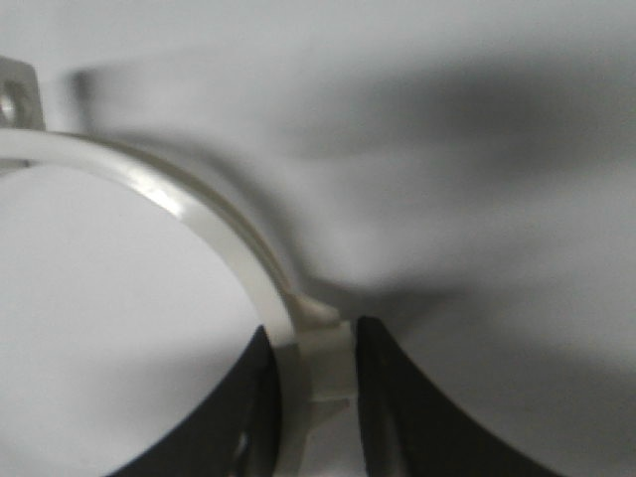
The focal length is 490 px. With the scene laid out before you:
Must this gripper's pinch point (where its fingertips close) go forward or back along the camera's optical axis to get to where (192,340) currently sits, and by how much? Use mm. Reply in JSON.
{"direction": "forward", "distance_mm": 18}

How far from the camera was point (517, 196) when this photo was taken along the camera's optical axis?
0.12 meters

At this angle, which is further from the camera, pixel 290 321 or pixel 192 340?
pixel 192 340

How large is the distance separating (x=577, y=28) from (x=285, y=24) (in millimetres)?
68

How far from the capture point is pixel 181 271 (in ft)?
0.43

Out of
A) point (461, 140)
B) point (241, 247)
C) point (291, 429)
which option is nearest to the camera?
point (291, 429)

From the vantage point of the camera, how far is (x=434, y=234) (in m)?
0.12

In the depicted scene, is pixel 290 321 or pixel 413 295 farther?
pixel 413 295

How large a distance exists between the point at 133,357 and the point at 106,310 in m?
0.01

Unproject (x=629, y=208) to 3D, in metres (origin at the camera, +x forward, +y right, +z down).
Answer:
(0.117, 0.075, -0.004)

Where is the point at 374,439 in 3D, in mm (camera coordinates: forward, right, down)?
(68, 8, 29)

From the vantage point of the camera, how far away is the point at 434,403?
7.8 centimetres

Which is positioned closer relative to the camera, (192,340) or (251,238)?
(251,238)

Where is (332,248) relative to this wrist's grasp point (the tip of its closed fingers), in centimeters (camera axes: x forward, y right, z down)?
(1.0, 0.2, -2.6)

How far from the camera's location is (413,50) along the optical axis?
0.12 metres

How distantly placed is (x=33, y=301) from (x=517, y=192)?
133mm

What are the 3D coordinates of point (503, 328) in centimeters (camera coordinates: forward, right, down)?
(12.5, 4.8, 2.6)

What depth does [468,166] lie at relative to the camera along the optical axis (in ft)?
0.39

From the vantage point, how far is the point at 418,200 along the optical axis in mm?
122

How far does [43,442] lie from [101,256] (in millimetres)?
60

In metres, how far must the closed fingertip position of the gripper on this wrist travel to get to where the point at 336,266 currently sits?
0.02

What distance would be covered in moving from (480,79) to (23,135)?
0.10 metres

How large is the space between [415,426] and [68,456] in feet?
0.39

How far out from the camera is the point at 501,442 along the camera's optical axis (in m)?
0.07

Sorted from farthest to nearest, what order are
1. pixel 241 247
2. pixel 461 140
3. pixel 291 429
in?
pixel 461 140
pixel 241 247
pixel 291 429

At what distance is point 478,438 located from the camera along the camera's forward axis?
0.223 ft

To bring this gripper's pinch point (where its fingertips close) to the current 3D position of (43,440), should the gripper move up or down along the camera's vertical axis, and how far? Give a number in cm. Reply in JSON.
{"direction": "down", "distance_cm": 3.1}
